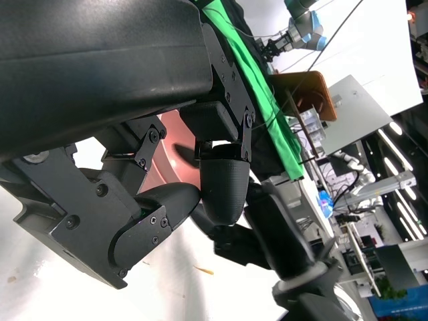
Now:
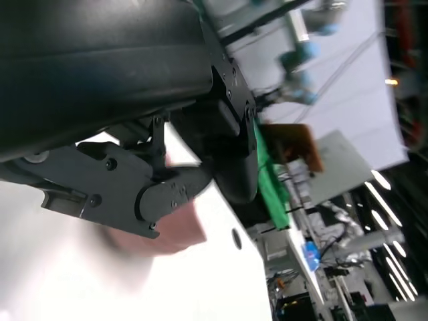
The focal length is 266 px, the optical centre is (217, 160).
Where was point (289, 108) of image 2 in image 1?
[299, 55]
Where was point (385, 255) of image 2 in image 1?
[396, 200]
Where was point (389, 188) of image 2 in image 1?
[401, 133]
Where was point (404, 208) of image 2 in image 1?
[416, 152]
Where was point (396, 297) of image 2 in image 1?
[406, 239]
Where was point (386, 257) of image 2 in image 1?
[397, 202]
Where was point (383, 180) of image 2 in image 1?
[395, 126]
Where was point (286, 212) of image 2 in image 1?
[300, 164]
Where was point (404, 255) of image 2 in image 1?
[415, 199]
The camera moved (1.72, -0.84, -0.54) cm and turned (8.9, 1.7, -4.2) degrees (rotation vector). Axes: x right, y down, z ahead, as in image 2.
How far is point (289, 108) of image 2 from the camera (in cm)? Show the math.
Match in image 1: (299, 55)
Lens distortion: small
With the camera's turn undone = (299, 55) rotated by (-8.9, -1.7, 4.2) degrees = (293, 107)
Disparity in x = 293 − 289 = 4 px, too small to triangulate
Estimated depth ≈ 218.9 cm
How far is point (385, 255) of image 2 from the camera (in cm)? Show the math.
Match in image 1: (396, 200)
Lens distortion: small
With the camera's turn undone = (396, 200) rotated by (-8.9, -1.7, 4.2) degrees = (387, 256)
Disparity in x = 387 − 385 = 2 px, too small to triangulate
Estimated depth ≈ 438.9 cm
